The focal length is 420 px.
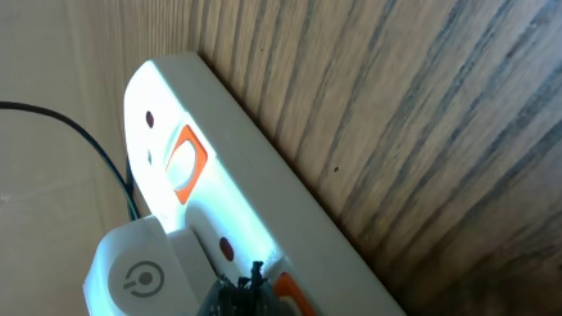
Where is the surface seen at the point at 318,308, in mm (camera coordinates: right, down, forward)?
(8, 32, 91)

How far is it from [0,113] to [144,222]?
1.306 feet

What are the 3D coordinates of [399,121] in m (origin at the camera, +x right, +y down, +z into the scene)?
(0.023, -0.007, 0.083)

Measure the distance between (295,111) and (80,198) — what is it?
0.549 m

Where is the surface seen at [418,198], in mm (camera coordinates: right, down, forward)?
(27, 8, 85)

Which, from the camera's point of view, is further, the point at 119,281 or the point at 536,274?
the point at 119,281

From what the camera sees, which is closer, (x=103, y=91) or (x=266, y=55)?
(x=266, y=55)

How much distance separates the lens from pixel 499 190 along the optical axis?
0.070m

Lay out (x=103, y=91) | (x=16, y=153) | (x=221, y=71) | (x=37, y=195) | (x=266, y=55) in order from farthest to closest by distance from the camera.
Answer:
(x=37, y=195)
(x=16, y=153)
(x=103, y=91)
(x=221, y=71)
(x=266, y=55)

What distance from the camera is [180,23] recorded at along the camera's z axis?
0.156 meters

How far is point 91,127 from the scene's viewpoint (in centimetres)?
40.7

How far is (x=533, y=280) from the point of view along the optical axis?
0.229ft

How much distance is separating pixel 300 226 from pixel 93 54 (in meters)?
0.268

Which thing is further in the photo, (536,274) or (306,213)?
(306,213)

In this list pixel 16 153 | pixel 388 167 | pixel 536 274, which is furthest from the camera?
pixel 16 153

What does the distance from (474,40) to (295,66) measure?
0.155 feet

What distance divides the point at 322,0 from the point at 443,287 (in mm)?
65

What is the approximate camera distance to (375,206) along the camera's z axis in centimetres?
9.5

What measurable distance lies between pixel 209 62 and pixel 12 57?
1.088 ft

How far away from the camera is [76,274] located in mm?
710

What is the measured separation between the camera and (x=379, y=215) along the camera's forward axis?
0.313ft

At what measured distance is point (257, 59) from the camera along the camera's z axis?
11.9 cm

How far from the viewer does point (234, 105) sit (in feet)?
0.430
